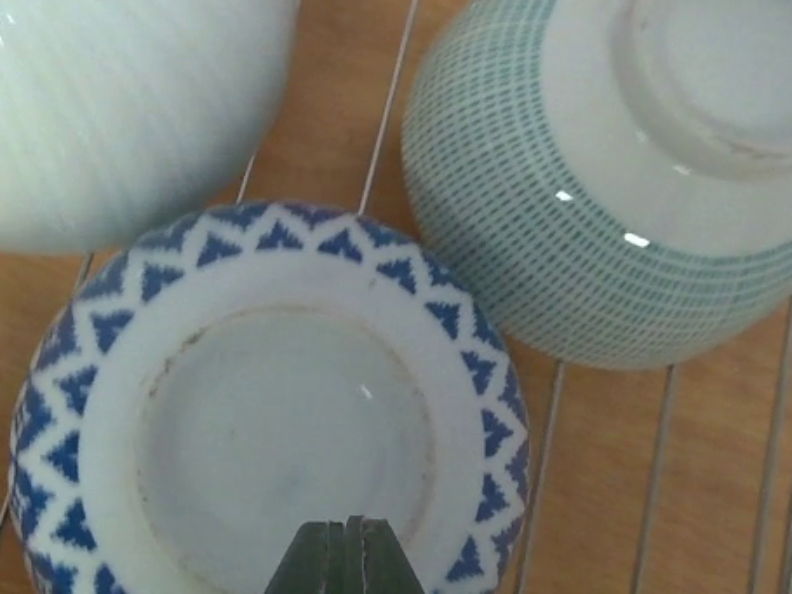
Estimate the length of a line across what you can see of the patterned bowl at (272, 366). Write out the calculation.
Actual span: about 9.0 cm
Edges: (11, 501), (516, 381)
Span in pixels = sqrt((516 - 11)^2 + (501 - 381)^2) = 519 px
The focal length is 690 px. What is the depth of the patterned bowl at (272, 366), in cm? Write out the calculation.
Distance = focal length * actual span / span in pixels = 690 * 9.0 / 519 = 12.0 cm
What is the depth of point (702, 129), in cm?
12.3
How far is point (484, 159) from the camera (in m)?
0.145
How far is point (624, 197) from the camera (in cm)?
13.4
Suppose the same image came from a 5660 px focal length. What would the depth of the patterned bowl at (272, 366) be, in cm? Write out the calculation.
Distance = focal length * actual span / span in pixels = 5660 * 9.0 / 519 = 98.2 cm
